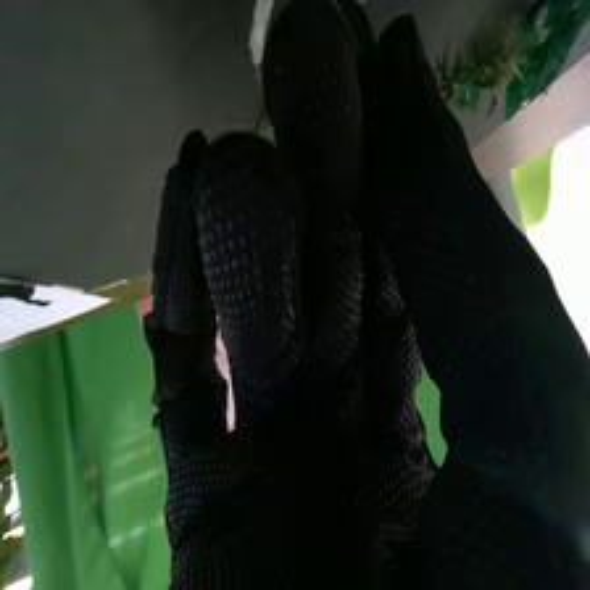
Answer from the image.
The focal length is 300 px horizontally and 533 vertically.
What's the as-the-crow-flies distance from the surface at <40, 246> to the surface at <96, 467>?
1271 mm
Need to know the nearer one: the surface at <17, 406> or the surface at <140, 256>.
The surface at <140, 256>
If I'm looking through this camera, how far away is the surface at <96, 546>?
1175 mm
Estimate, in the real 3D scene, the distance from the surface at <17, 406> to the surface at <80, 541>.
362 mm
dist the surface at <140, 256> to the surface at <96, 546>?
1281 mm
Which one's nearer, the surface at <80, 541> or the surface at <40, 246>?
The surface at <40, 246>
Estimate depth: the surface at <96, 467>.
1187 mm
